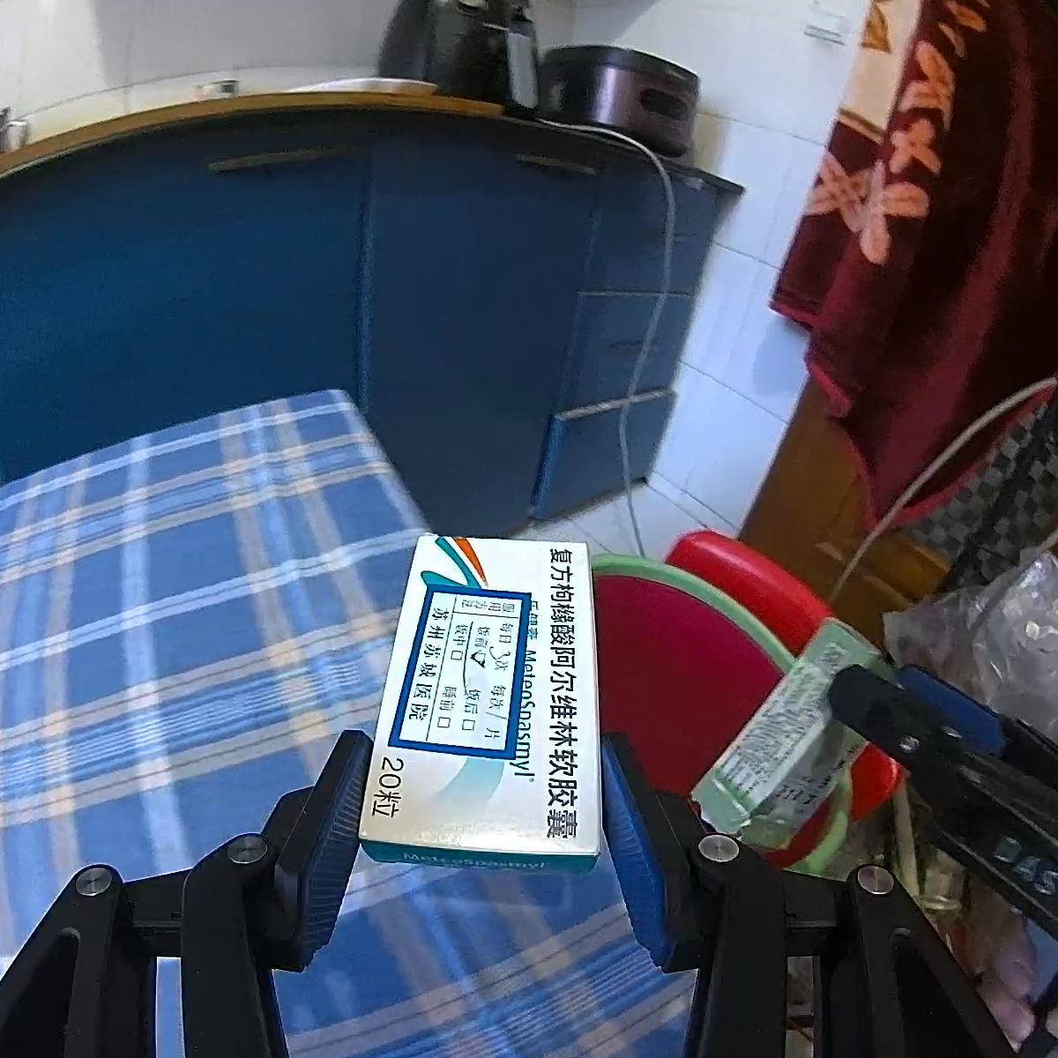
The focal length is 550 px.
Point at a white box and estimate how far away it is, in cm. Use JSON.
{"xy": [483, 770], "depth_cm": 10.8}
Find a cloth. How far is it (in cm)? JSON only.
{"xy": [140, 642], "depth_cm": 21.3}
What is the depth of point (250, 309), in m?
0.478
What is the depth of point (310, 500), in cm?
28.8
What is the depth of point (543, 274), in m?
0.697
